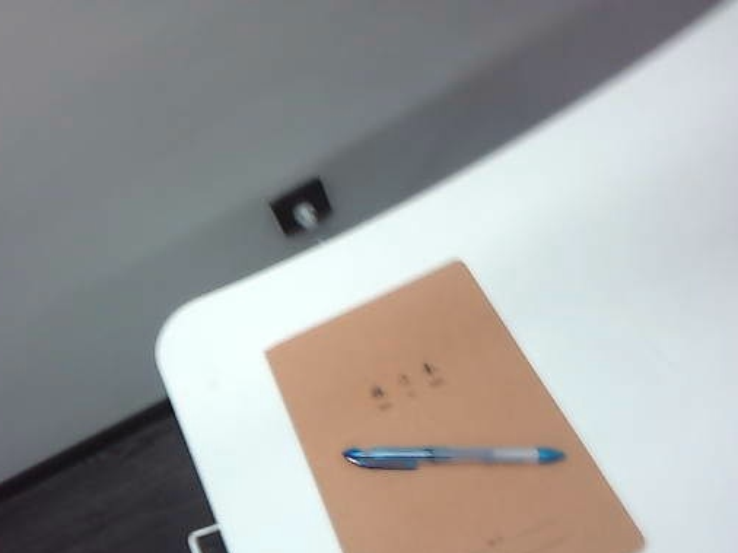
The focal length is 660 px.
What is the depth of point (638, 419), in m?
0.445
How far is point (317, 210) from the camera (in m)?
1.042
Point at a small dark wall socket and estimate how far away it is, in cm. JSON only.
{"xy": [301, 209], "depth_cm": 102.1}
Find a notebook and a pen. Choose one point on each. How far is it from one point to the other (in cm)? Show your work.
Notebook: pixel (401, 512), depth ≈ 45.6 cm
Pen: pixel (454, 455), depth ≈ 46.1 cm
Difference across the image ≈ 5.4 cm
Depth difference = 46.1 − 45.6 = 0.5 cm
Distance = √(difference across the image² + depth difference²) = √(5.4² + 0.5²) = 5.4 cm
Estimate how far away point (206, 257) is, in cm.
103.1
